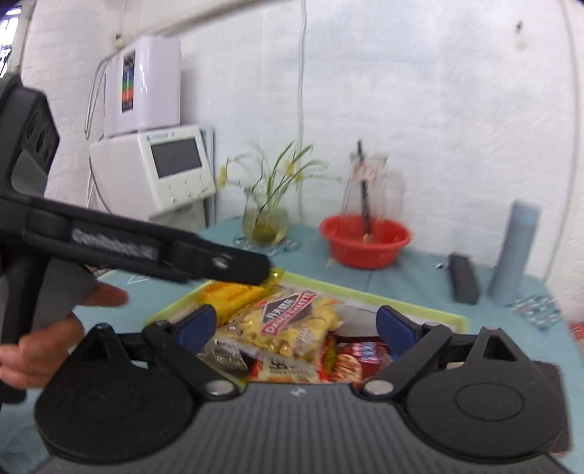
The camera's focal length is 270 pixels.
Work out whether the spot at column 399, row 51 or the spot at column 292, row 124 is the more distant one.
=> spot at column 292, row 124
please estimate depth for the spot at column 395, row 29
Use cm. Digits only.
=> 43.5
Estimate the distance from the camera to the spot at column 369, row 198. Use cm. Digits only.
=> 53.4
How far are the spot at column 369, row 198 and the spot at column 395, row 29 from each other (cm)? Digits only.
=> 39.9
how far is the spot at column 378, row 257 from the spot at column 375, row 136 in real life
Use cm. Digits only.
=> 27.4
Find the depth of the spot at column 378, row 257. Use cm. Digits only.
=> 48.8
